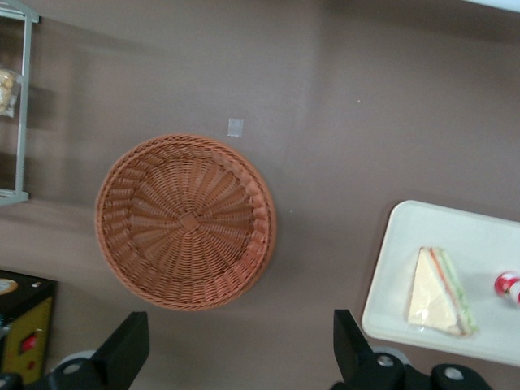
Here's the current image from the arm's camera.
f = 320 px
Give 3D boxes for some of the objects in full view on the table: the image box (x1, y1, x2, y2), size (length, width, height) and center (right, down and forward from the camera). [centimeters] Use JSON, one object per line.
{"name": "brown wicker basket", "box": [96, 135, 276, 310], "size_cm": [28.3, 28.1, 6.2], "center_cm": [-12.1, 4.7, 53.5]}

